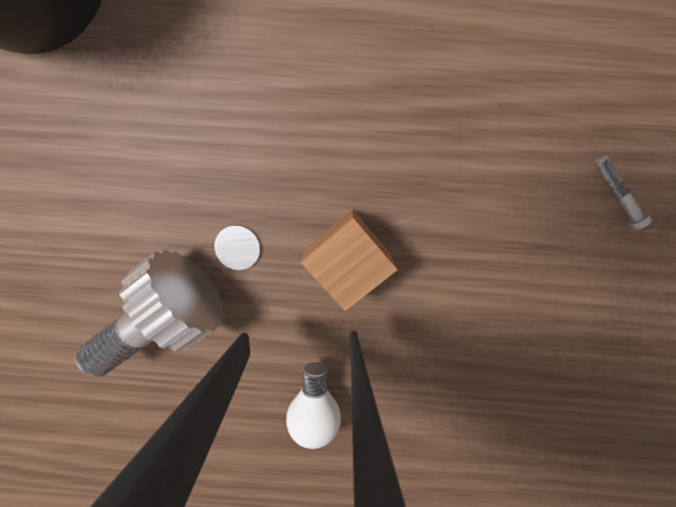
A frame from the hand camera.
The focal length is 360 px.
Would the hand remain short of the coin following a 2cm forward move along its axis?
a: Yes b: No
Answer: a
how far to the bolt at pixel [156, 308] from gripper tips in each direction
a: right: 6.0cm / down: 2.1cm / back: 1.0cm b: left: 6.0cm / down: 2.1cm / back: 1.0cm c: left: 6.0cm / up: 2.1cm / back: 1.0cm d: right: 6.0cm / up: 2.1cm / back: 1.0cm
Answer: c
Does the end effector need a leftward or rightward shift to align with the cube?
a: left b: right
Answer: b
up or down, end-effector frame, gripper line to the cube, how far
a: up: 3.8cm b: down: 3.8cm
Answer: a
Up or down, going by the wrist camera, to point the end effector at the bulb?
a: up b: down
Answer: b
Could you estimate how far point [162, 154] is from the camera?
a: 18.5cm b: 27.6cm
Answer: a
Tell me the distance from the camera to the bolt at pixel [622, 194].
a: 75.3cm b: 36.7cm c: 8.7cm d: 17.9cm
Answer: d
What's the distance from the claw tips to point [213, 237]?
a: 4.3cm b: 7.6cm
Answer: b
